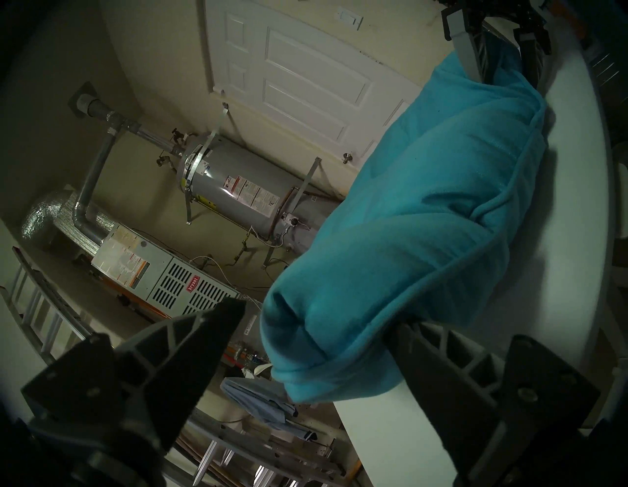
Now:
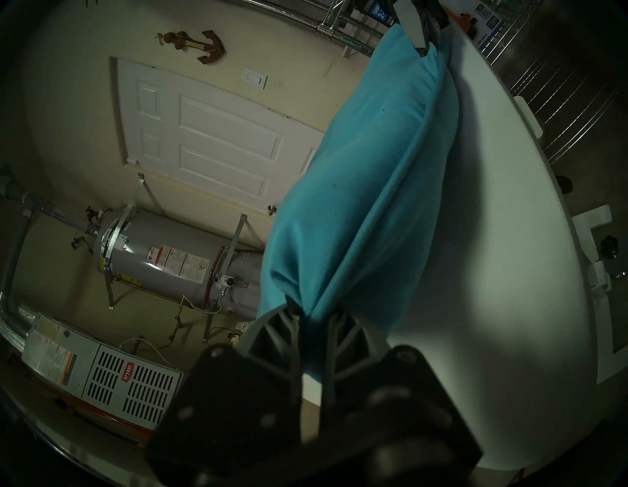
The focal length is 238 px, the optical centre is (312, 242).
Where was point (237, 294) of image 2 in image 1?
[299, 234]
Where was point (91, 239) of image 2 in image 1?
[176, 160]
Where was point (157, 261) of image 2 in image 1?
[233, 190]
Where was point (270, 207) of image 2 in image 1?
[346, 155]
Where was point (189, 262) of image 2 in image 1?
[260, 196]
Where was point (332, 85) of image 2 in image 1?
[436, 36]
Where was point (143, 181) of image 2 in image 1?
[227, 111]
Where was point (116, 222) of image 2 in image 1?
[199, 148]
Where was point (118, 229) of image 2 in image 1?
[200, 155]
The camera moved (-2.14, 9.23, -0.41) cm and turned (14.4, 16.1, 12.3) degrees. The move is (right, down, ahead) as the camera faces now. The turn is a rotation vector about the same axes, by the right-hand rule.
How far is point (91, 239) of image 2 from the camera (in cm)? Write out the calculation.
In image 1: (176, 160)
Lens distortion: too large to triangulate
Depth ≈ 179.9 cm
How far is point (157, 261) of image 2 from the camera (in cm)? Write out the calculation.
In image 1: (233, 190)
Lens distortion: too large to triangulate
Depth ≈ 165.1 cm
